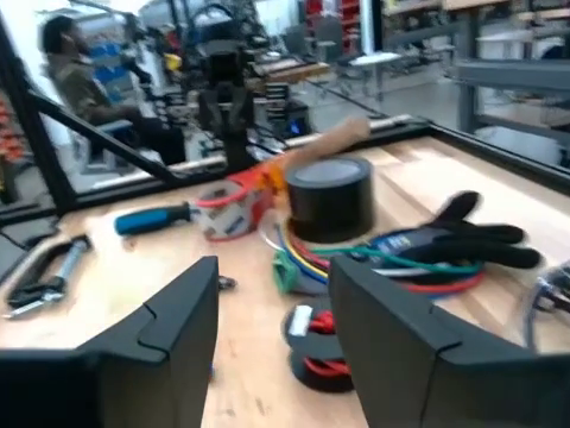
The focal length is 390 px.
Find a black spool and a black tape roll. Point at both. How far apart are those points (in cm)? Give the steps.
Black spool: at (315, 346), depth ≈ 26.9 cm
Black tape roll: at (330, 196), depth ≈ 42.7 cm
Gap in the image plane ≈ 12.1 cm
Depth gap = 42.7 - 26.9 = 15.8 cm
Distance = √(gap in the image plane² + depth gap²) = √(12.1² + 15.8²) = 19.9 cm
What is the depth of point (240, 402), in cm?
28.1
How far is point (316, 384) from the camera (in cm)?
28.0
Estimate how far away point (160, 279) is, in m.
0.460
